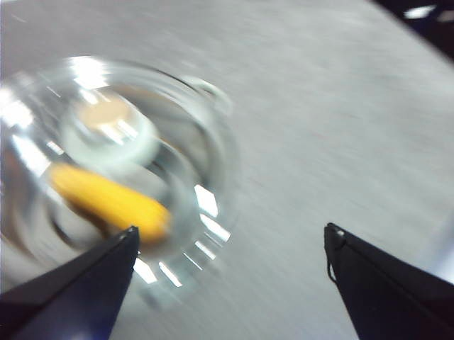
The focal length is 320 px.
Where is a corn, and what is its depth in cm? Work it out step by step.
Position in the image: (110, 202)
Edges: (50, 177), (168, 230)
Span in pixels = sqrt((168 - 50)^2 + (230 - 177)^2) = 129 px
Actual span: about 13.6 cm
Depth = focal length * actual span / span in pixels = 320 * 13.6 / 129 = 33.7 cm
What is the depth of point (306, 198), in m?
0.48
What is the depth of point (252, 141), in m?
0.52
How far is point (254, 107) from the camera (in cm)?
55.8
